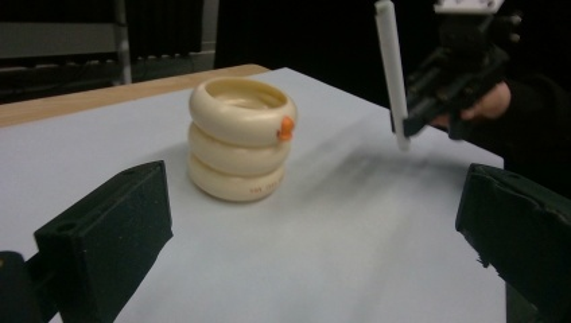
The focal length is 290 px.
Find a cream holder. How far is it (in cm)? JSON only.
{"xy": [243, 111], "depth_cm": 24.6}
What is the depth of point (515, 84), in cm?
35.9
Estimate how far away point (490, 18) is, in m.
0.265
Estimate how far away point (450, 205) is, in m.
0.374
